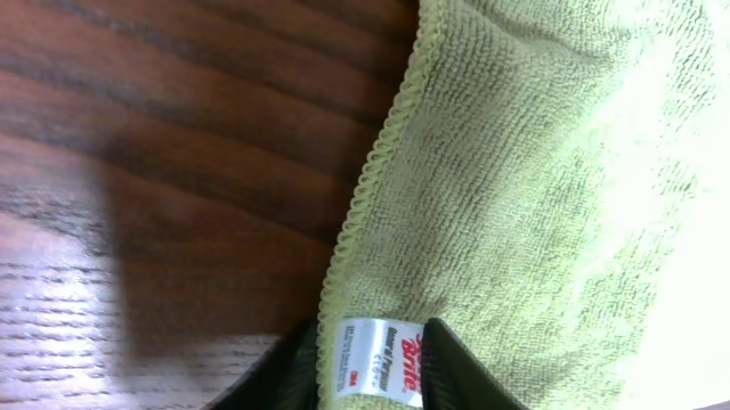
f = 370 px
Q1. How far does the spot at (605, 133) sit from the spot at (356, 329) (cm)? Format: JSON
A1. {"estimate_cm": 9.7}

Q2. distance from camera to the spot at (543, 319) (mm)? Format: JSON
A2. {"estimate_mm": 126}

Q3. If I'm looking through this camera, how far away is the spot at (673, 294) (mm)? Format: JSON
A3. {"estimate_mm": 146}

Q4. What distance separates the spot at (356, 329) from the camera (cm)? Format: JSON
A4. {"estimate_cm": 10.1}

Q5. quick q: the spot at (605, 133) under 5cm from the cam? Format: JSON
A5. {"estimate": false}

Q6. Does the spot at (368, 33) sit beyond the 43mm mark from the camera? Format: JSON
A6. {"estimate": true}

